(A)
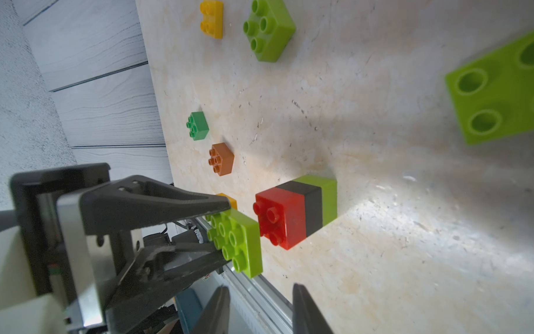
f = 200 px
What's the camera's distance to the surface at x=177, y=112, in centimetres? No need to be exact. Approximately 43 cm
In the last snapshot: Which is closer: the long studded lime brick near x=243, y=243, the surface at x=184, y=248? The long studded lime brick near x=243, y=243
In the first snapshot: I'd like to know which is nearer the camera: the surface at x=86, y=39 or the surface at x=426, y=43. The surface at x=426, y=43
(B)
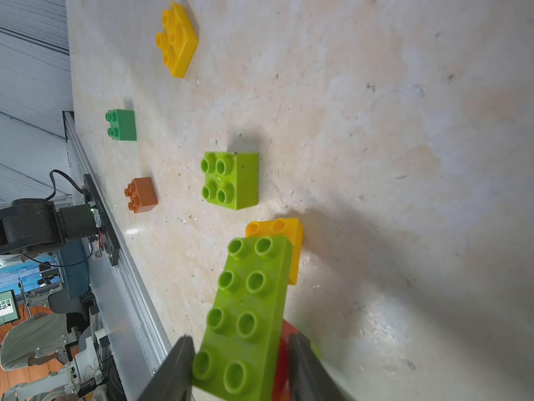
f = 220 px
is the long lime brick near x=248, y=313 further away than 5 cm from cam Yes
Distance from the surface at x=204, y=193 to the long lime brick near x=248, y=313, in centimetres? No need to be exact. Approximately 9 cm
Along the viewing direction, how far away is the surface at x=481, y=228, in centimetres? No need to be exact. Approximately 8 cm
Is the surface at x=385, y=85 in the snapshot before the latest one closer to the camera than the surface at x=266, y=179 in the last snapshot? Yes
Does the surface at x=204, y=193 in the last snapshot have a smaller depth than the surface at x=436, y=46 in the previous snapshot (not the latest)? No
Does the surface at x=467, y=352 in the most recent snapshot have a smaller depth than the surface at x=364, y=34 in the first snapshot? Yes
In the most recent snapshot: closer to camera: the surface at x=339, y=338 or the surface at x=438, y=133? The surface at x=438, y=133
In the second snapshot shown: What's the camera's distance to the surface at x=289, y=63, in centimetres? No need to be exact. Approximately 12 cm
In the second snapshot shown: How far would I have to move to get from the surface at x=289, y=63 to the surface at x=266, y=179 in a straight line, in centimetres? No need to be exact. Approximately 6 cm
